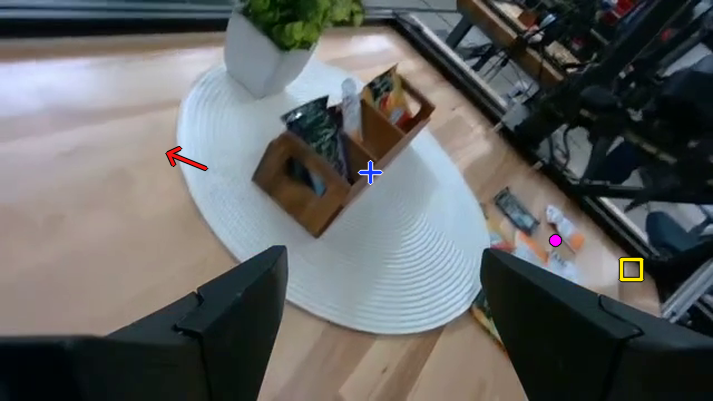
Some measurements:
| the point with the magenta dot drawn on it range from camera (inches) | 22.4 |
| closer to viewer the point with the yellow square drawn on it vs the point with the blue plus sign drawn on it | point with the blue plus sign drawn on it |
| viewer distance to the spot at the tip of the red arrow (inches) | 11.5 |
